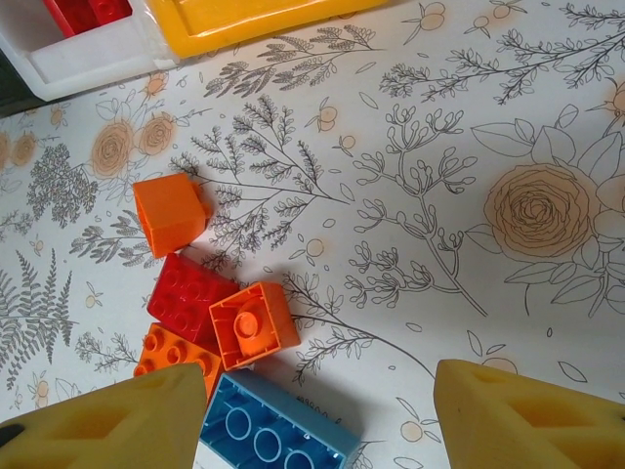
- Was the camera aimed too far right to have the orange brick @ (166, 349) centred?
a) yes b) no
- a) yes
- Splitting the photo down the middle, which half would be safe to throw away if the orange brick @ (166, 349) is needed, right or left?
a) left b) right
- b) right
